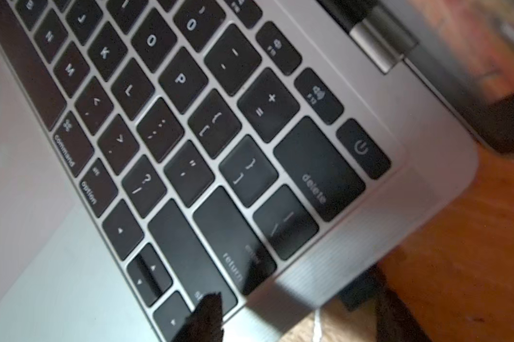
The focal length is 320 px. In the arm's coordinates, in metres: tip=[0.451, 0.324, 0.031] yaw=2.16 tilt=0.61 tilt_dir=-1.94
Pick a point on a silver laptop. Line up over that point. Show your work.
Silver laptop: pixel (200, 53)
Spot straight below the gripper: (310, 300)
Gap right in the picture ~ -0.040 m
Gap up in the picture ~ 0.075 m
Picture right, in the arm's axes = (cos(yaw), sin(yaw)) = (cos(2.16), sin(2.16)) = (-0.556, 0.831)
Picture up, in the arm's axes = (-sin(yaw), cos(yaw)) = (-0.831, -0.556)
Move = gap right * picture right + gap up * picture up = -0.040 * (-0.556, 0.831) + 0.075 * (-0.831, -0.556) = (-0.040, -0.075) m
Target = tip + move = (0.451, 0.324) + (-0.040, -0.075) = (0.411, 0.249) m
Distance to move = sqrt((-0.040)**2 + (-0.075)**2) = 0.085 m
Lined up before the move (within 0.02 m)? 0.085 >= 0.02, so no
